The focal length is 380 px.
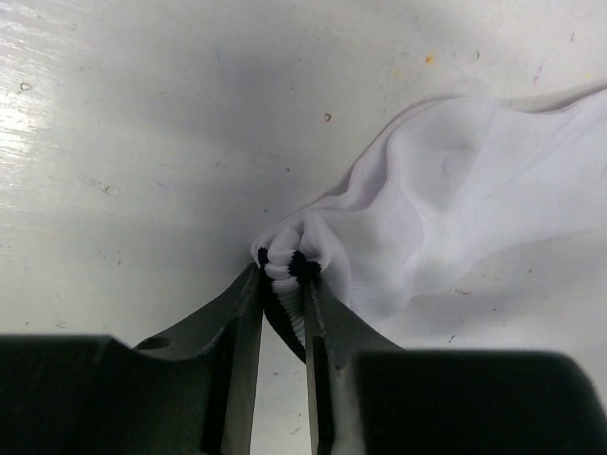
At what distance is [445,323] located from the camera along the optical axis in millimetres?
222

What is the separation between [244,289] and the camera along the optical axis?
11.3cm

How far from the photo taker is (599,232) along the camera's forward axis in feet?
0.773

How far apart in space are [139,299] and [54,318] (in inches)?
1.11

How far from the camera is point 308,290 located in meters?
0.117

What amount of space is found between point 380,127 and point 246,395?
103 millimetres

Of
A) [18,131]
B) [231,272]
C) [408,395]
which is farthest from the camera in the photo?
[231,272]

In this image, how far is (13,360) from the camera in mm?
33

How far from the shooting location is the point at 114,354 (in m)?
0.036

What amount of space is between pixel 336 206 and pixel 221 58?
0.223 ft

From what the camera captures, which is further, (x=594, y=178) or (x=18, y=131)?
(x=594, y=178)

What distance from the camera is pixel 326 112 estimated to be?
0.435 ft

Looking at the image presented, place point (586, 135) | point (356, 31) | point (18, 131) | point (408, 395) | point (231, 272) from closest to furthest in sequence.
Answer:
point (408, 395) → point (18, 131) → point (356, 31) → point (231, 272) → point (586, 135)

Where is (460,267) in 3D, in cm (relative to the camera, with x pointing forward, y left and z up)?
(19.6, -8.1, -2.0)

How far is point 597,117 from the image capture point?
180 millimetres

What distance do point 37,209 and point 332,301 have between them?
0.091 meters

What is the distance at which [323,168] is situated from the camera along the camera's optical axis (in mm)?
143

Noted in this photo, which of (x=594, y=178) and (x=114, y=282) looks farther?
(x=594, y=178)

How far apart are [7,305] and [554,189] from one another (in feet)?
0.786

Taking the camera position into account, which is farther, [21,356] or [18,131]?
[18,131]

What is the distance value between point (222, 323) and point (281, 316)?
6.4 cm

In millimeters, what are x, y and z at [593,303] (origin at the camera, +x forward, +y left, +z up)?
(279, -212, -55)

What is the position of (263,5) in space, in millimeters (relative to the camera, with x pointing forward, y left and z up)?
(109, 11, 64)
